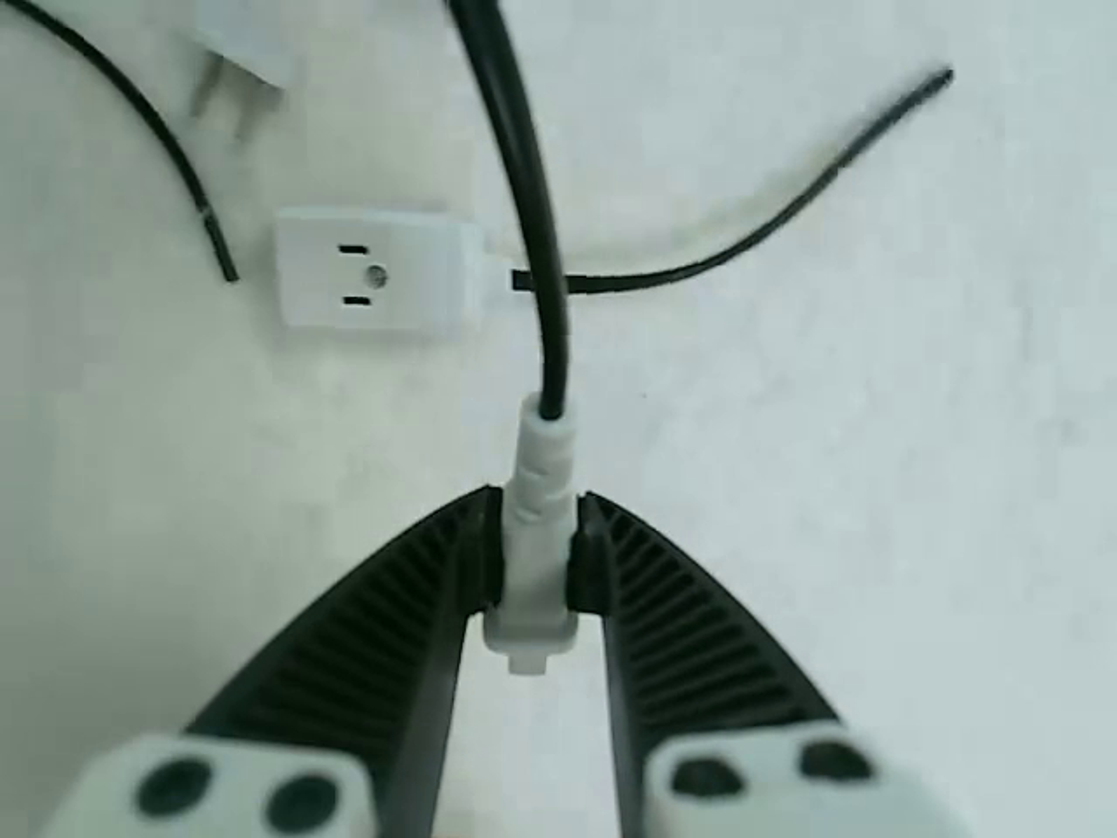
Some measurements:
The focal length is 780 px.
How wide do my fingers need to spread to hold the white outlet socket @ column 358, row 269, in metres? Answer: About 0.029 m.
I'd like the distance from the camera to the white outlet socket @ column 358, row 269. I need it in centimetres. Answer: About 18.8 cm.
